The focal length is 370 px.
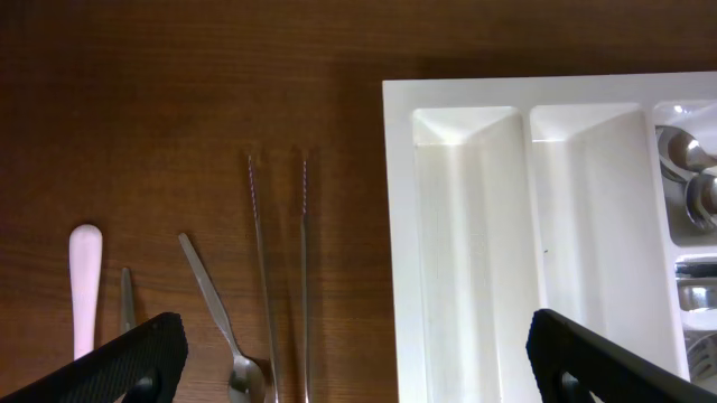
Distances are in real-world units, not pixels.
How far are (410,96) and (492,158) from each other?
83mm

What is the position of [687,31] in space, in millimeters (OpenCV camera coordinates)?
(272, -142, 300)

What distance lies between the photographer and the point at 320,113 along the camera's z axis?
284 mm

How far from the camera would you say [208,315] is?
0.863ft

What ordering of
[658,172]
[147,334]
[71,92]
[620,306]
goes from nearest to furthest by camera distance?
[147,334] → [658,172] → [620,306] → [71,92]

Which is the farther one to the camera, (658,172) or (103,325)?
(103,325)

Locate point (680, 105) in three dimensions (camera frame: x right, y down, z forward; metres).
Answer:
(0.215, -0.065, 0.242)

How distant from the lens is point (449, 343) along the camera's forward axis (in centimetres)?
26.3

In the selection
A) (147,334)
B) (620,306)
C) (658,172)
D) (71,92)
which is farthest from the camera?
(71,92)

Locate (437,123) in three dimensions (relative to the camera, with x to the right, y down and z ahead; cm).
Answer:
(5.4, -5.5, 25.1)

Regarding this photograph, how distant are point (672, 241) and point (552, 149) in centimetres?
9.8

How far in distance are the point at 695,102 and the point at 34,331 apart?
19.05 inches

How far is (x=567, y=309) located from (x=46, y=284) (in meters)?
0.385

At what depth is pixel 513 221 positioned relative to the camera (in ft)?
0.810

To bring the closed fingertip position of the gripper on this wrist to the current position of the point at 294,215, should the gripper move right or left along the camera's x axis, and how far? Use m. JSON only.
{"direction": "left", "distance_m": 0.048}

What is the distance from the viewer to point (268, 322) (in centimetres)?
26.3

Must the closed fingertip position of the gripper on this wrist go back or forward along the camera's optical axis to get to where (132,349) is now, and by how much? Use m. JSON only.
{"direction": "back", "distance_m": 0.021}

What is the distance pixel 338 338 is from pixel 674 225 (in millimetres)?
254

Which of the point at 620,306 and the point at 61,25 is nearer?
the point at 620,306

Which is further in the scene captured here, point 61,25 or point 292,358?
point 61,25

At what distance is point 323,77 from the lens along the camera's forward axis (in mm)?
288

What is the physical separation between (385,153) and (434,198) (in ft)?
0.220

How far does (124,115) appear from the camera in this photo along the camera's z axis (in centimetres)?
28.0

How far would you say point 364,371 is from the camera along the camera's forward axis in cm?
26.1

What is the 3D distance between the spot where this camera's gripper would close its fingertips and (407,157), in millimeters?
151

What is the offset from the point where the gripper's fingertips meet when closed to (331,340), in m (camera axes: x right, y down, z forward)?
(-0.020, 0.066, 0.168)

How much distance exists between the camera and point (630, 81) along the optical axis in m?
0.238
